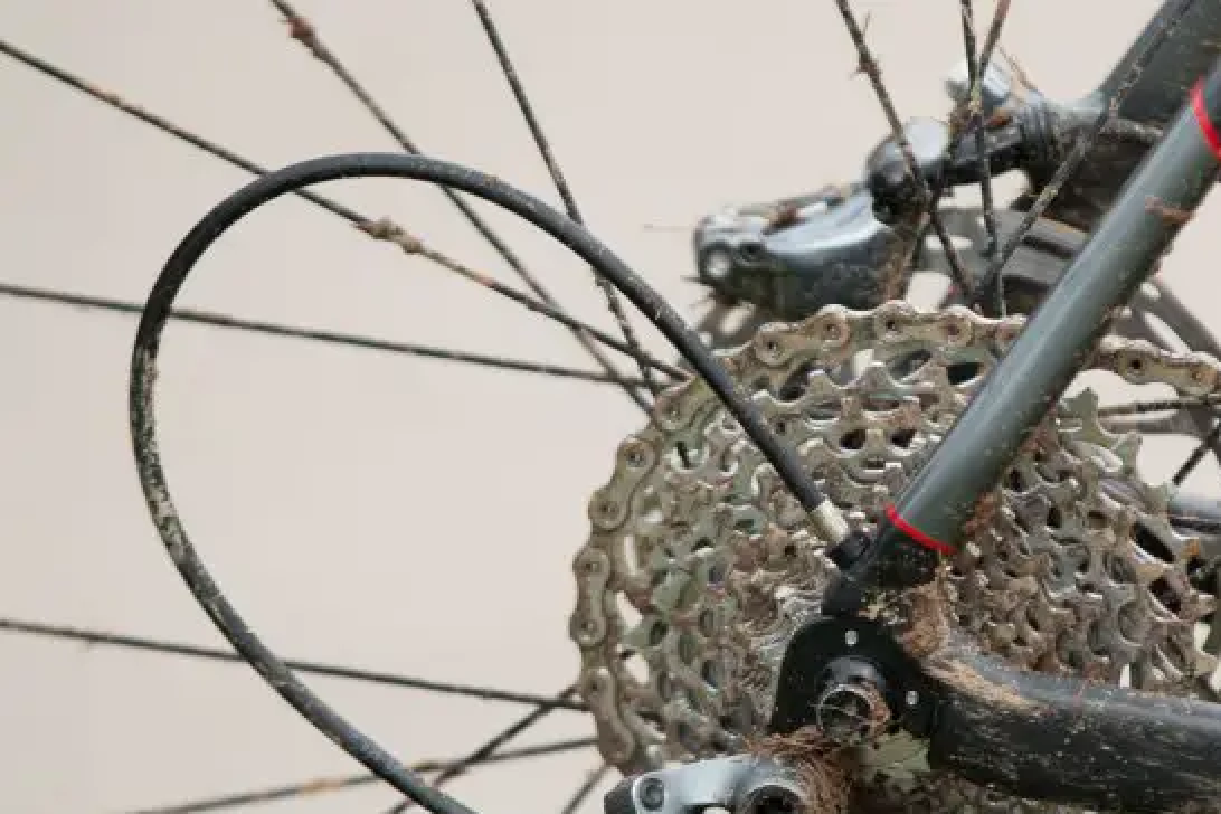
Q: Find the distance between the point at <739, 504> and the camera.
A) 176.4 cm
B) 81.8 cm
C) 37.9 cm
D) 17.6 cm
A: B) 81.8 cm
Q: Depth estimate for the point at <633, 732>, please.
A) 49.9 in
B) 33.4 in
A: B) 33.4 in
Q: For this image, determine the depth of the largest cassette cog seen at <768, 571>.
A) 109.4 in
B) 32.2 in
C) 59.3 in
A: B) 32.2 in
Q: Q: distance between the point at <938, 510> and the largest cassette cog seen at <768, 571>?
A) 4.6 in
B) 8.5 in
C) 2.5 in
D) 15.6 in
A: C) 2.5 in
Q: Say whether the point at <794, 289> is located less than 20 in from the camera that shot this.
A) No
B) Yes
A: A) No
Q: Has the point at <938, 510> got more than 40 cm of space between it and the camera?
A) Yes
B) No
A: A) Yes
